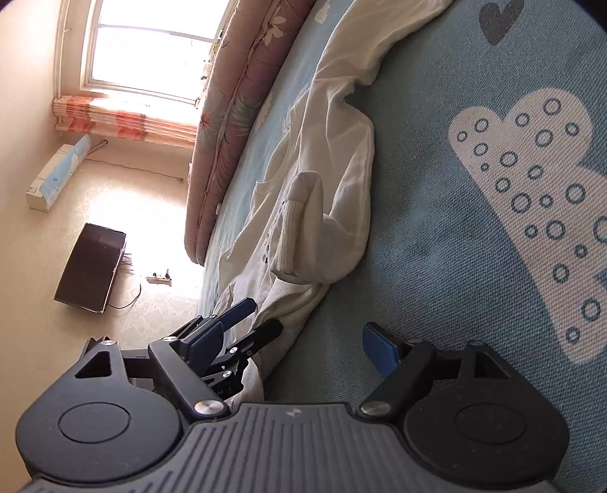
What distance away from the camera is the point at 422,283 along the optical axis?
5.32 inches

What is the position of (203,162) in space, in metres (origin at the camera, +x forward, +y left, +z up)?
(1.124, 0.388, 0.421)

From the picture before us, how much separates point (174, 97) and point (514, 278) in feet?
10.038

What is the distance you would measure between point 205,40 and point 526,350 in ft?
9.253

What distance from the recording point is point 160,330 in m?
1.855

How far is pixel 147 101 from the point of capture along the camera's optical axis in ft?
7.324

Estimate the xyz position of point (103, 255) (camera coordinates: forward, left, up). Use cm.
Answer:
(182.8, 146.0, 4.3)

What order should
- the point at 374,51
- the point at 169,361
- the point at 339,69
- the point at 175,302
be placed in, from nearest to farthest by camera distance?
the point at 169,361
the point at 374,51
the point at 339,69
the point at 175,302

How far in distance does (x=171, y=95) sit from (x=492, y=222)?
10.040 feet

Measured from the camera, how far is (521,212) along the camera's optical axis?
8.6 centimetres

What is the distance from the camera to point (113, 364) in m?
0.065

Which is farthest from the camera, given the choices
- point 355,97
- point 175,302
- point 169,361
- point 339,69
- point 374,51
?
point 175,302

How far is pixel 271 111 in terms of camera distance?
0.648 m

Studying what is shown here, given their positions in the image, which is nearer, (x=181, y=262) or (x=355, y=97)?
(x=355, y=97)

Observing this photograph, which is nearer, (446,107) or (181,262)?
(446,107)

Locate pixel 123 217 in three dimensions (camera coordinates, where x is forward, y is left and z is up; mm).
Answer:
(2181, 1511, 384)

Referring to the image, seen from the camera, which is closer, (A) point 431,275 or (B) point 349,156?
(A) point 431,275

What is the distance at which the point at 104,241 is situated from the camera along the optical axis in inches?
74.31

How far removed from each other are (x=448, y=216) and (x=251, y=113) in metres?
0.963

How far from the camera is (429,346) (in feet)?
0.282

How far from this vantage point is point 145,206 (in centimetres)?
234.5

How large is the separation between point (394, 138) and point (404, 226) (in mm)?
68

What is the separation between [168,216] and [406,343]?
2.632 m
